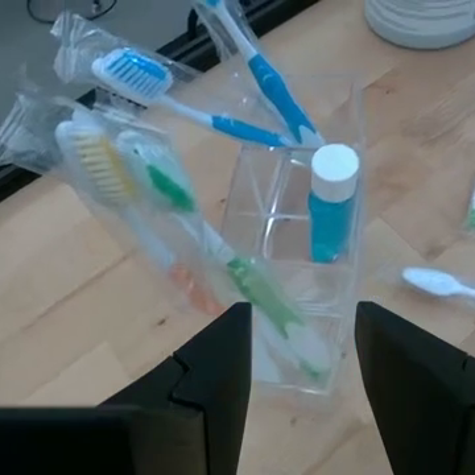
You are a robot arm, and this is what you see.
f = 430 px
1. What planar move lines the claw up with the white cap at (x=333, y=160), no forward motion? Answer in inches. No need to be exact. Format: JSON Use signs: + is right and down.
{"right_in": 1, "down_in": -1}
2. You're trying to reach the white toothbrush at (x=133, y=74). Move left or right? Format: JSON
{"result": "left"}
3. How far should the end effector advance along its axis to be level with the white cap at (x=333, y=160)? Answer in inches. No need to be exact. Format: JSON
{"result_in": 4}
